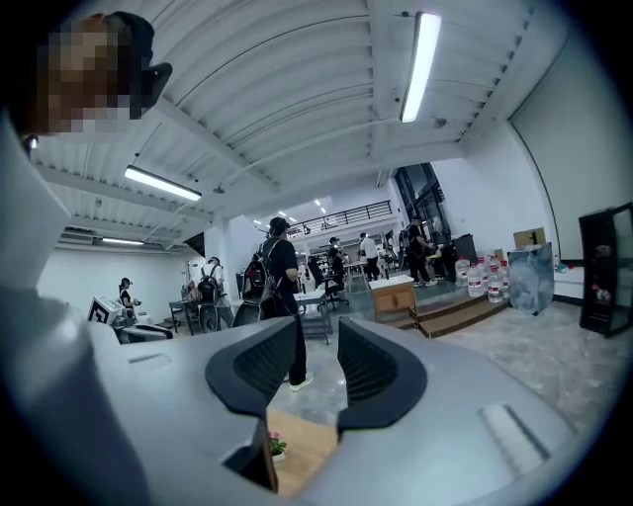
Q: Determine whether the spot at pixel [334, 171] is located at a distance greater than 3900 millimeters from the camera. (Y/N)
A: N
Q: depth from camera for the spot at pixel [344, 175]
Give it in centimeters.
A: Looks like 248.2 centimeters.
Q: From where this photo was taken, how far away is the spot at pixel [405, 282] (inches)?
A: Close to 73.0 inches.
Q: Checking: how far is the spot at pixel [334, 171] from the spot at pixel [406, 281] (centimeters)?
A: Just about 214.4 centimeters.
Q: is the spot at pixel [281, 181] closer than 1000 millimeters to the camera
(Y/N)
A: N
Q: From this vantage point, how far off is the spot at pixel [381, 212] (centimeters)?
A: The spot at pixel [381, 212] sits about 544.8 centimeters away.
